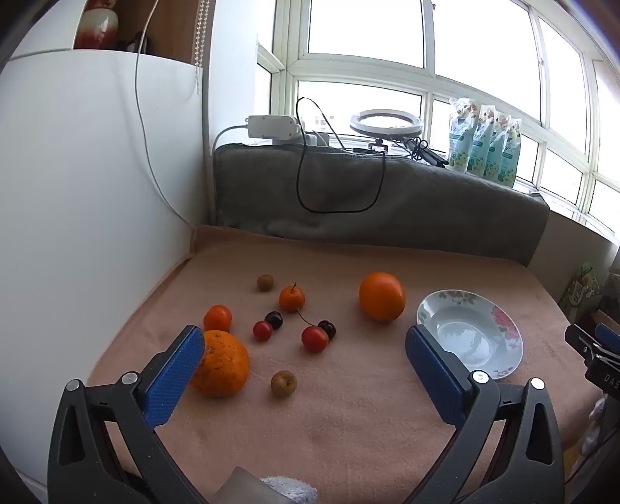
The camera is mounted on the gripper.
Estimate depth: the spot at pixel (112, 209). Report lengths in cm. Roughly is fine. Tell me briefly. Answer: The estimated depth of the spot at pixel (112, 209) from the camera is 23 centimeters.
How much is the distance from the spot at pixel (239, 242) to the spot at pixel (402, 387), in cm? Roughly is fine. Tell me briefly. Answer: The distance from the spot at pixel (239, 242) to the spot at pixel (402, 387) is 40 centimeters.
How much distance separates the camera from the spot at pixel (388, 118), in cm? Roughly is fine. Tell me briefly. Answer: The camera sees the spot at pixel (388, 118) at a depth of 71 centimeters.
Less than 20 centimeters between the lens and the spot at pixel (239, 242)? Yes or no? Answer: no
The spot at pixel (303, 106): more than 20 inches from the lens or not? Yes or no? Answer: yes
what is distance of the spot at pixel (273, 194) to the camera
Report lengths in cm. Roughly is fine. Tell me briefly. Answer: The camera is separated from the spot at pixel (273, 194) by 46 centimeters.
